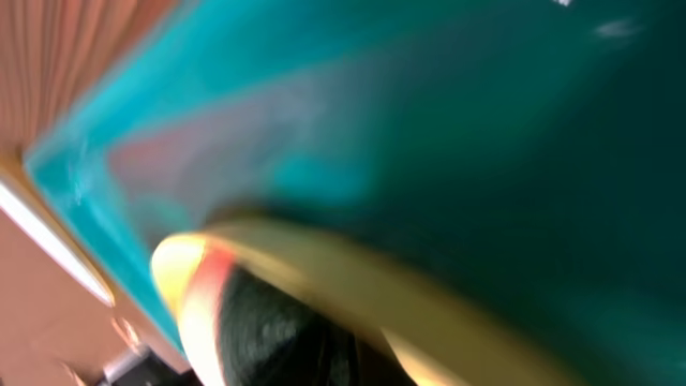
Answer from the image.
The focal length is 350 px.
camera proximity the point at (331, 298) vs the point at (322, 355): The point at (322, 355).
